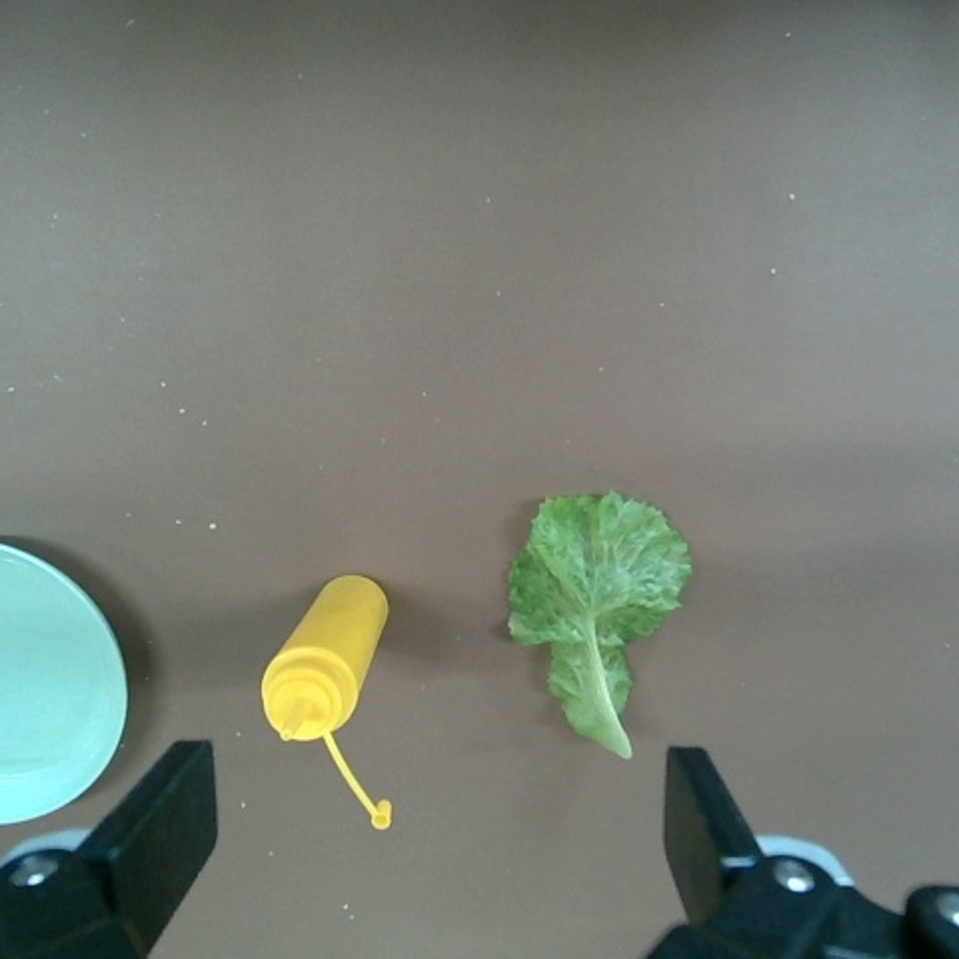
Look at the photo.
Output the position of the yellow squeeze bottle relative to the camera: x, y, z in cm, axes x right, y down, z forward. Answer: (-8.8, 9.4, 36.8)
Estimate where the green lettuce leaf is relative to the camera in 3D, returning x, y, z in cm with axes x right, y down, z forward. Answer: (6.7, 5.5, 49.9)
